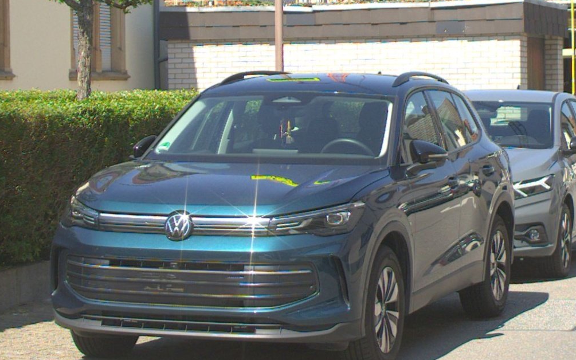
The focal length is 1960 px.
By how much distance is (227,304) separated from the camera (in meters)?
9.99

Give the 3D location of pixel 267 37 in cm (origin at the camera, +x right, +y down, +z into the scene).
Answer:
(-34, -232, 3216)

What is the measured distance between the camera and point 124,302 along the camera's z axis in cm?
1049

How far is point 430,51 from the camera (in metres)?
31.3

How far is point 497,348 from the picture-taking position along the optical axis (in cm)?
1181

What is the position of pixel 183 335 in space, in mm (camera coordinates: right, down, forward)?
(-550, 810, 10306)

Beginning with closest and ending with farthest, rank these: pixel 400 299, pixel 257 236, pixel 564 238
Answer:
pixel 257 236 → pixel 400 299 → pixel 564 238

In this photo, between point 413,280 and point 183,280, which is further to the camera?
point 413,280

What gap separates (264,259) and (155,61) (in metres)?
23.4

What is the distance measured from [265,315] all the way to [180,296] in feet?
1.69

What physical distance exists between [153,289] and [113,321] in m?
0.28

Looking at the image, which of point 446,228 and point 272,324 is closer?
point 272,324

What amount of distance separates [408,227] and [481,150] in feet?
6.71

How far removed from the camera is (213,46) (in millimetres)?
32559

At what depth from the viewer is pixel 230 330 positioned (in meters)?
10.2

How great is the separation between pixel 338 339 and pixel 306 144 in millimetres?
3731

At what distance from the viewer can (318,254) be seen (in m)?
10.1

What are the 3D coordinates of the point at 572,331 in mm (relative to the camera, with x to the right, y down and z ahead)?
(1828, 961, 12615)

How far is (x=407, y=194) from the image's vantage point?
11.2m

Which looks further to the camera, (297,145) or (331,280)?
(297,145)

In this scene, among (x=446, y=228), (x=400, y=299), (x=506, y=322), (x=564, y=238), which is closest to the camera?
(x=400, y=299)

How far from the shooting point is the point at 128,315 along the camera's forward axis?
10.4 meters

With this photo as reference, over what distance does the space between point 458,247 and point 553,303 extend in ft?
9.06
